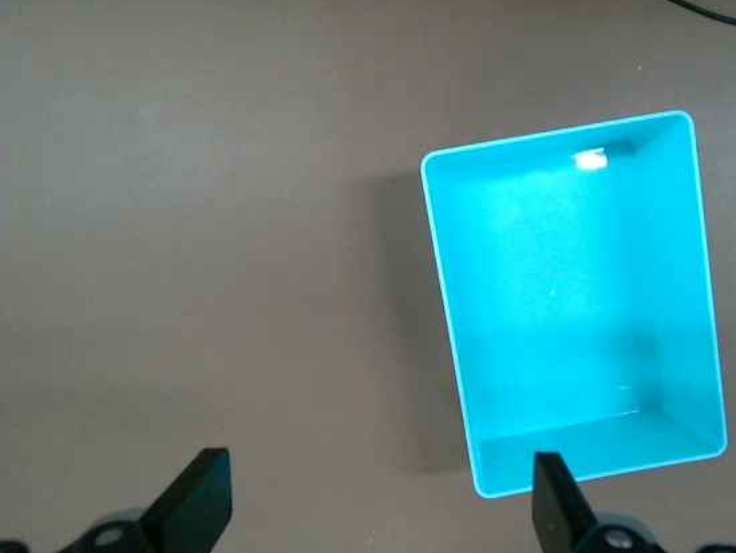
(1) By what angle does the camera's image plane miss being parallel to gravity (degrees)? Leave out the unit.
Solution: 82
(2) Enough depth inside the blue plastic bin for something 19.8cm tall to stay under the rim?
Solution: nope
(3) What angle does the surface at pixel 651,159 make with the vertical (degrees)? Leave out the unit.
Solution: 3
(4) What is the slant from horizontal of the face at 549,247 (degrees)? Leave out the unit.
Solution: 0
